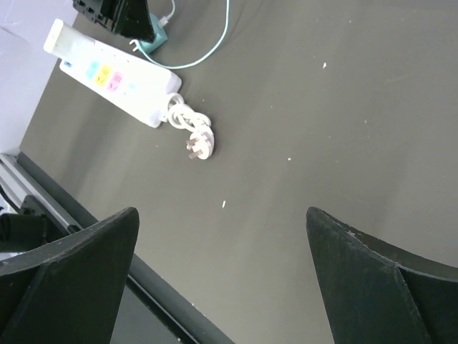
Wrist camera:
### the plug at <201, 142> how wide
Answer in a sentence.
The physical width of the plug at <201, 142> comes out to 3.3 cm.

